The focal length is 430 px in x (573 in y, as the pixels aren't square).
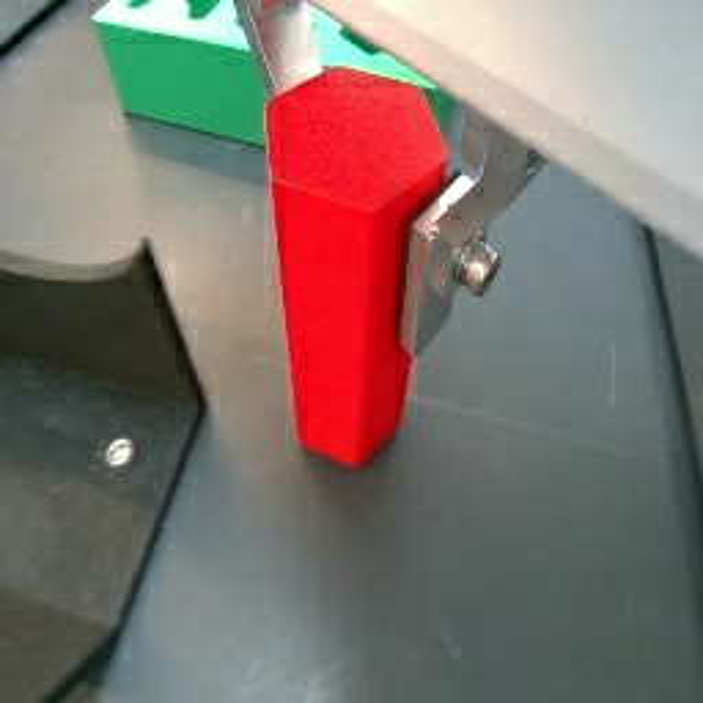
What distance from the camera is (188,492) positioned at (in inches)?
7.02

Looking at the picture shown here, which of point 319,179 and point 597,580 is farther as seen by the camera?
point 597,580

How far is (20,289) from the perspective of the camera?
0.545 ft

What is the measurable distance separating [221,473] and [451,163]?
0.672 ft

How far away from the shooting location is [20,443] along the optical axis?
182 millimetres

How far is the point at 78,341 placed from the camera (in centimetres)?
18.0

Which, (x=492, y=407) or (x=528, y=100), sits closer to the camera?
(x=528, y=100)

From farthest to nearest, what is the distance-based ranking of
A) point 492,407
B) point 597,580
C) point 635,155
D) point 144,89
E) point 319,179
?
1. point 144,89
2. point 492,407
3. point 597,580
4. point 319,179
5. point 635,155

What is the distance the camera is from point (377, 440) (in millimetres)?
178

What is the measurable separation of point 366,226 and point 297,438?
9.8cm

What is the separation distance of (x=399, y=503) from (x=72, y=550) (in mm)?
127

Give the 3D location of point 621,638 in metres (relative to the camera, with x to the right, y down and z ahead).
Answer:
(0.099, 0.077, 0.151)

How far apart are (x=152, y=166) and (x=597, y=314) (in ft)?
0.914

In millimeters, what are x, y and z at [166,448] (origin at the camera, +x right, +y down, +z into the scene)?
(-75, 31, 180)

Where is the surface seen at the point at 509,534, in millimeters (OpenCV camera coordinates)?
(66, 54, 168)

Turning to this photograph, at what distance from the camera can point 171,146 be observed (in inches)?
11.60

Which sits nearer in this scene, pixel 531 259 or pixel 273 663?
pixel 273 663

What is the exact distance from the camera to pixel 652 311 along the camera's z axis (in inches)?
8.66

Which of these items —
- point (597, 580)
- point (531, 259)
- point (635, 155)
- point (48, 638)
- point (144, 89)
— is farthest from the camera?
point (144, 89)

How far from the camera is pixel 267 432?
191 mm

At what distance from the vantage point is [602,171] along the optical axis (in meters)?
0.067

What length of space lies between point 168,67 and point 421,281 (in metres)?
0.243

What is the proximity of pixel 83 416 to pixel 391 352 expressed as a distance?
139 mm
